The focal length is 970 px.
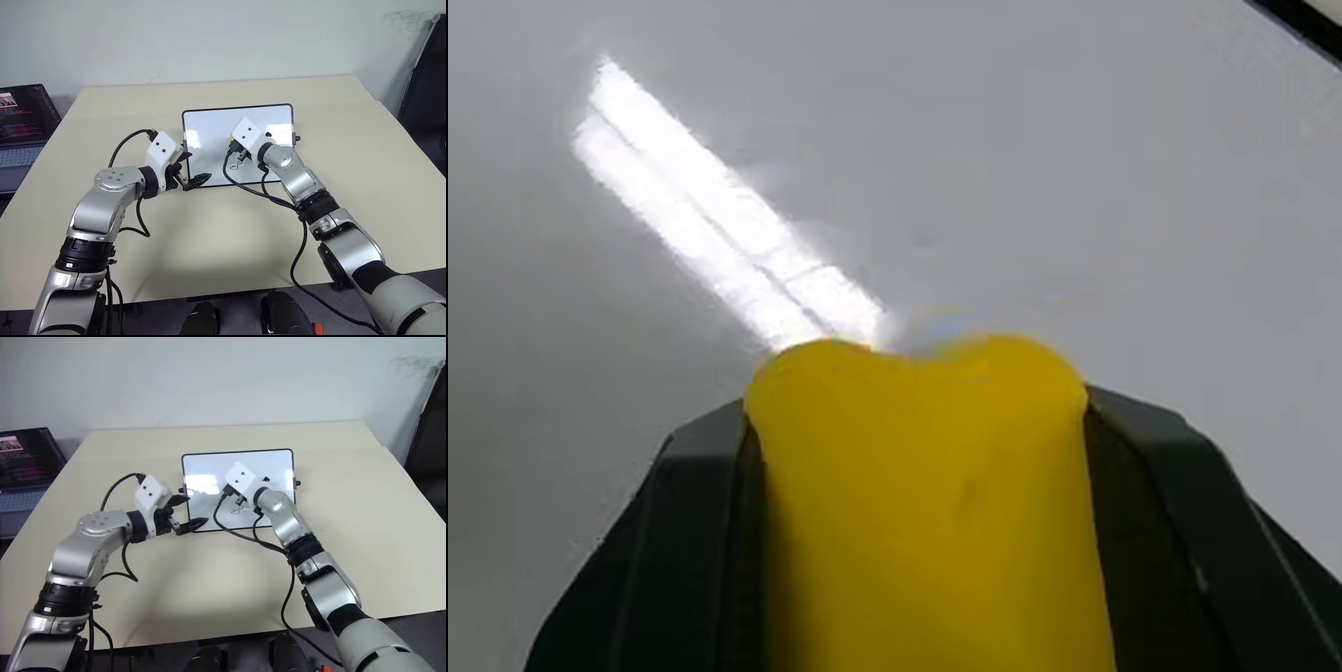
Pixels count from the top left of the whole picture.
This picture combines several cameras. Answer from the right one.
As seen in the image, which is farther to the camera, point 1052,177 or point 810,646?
point 1052,177

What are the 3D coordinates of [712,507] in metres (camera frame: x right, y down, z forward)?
(-0.014, 0.013, 0.074)

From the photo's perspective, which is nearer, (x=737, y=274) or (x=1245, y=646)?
(x=1245, y=646)

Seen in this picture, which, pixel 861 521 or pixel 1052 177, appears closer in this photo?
pixel 861 521

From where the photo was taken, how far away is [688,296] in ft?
0.40

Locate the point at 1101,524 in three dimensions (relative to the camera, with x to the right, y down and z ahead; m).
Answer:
(0.018, 0.017, 0.086)

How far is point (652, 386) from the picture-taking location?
11.9 cm

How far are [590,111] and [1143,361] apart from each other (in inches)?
3.10

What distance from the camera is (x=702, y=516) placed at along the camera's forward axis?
7.2 centimetres

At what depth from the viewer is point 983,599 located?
0.270 feet

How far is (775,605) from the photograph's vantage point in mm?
81

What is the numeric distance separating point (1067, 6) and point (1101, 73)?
11 mm

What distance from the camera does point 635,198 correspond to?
125 mm

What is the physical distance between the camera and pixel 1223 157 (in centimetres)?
12.5

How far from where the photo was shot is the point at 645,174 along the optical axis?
0.412 ft

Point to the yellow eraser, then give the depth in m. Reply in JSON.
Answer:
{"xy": [939, 664], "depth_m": 0.080}

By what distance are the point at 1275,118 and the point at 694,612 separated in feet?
0.33
